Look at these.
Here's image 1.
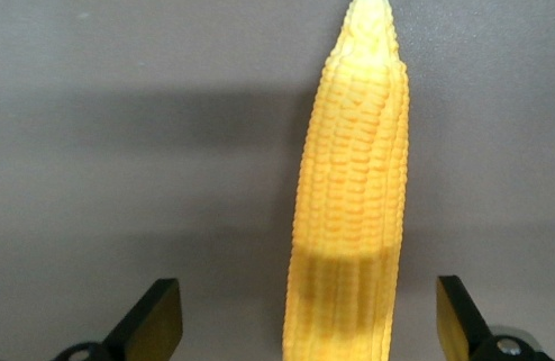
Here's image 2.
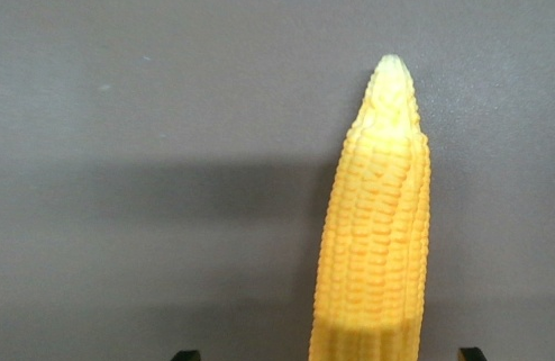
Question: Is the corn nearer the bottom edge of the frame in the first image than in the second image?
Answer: No.

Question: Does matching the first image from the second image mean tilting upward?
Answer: No.

